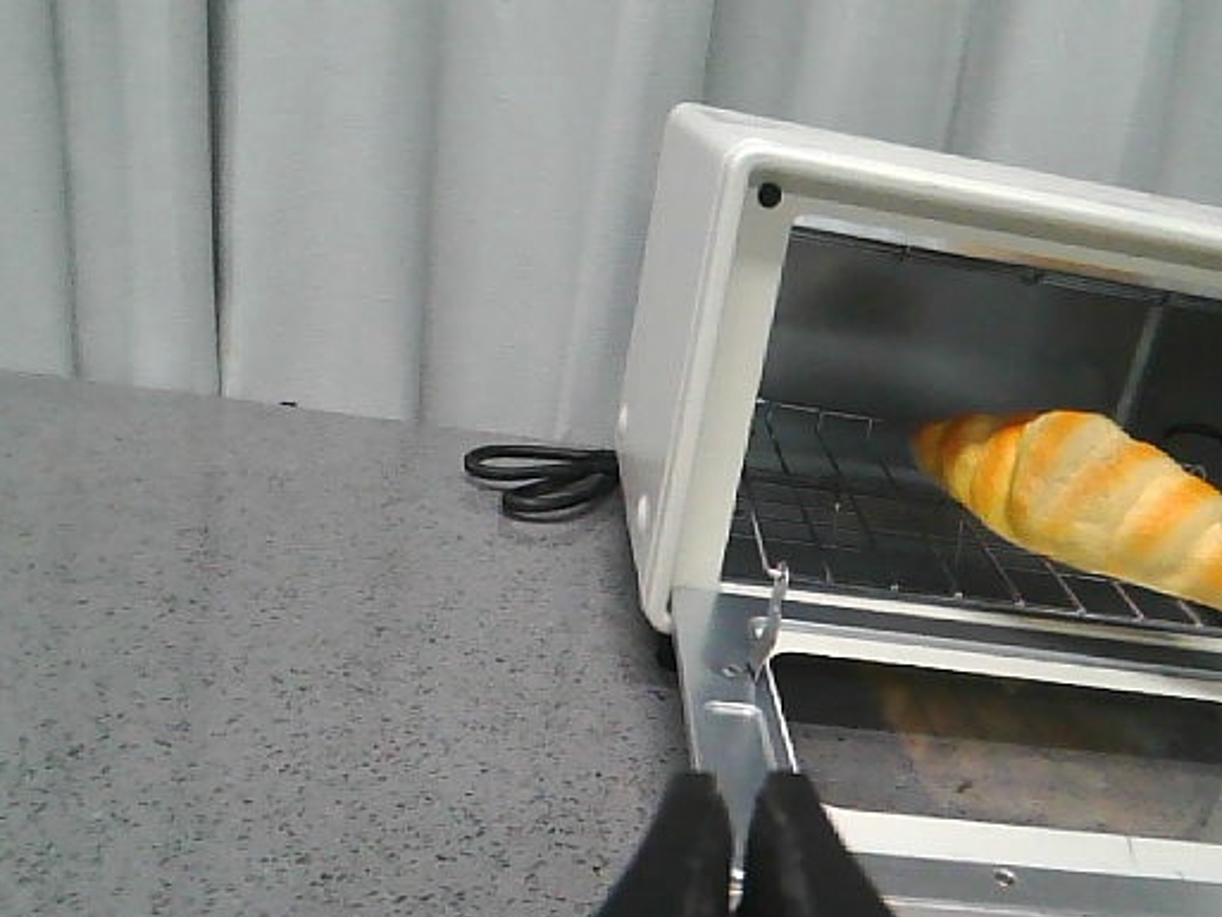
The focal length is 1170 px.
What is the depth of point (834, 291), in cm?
64.0
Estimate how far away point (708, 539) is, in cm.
43.1
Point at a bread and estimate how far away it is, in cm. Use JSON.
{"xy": [1058, 482], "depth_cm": 43.5}
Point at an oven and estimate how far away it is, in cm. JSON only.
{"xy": [1115, 787], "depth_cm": 44.4}
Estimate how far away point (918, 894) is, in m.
0.310
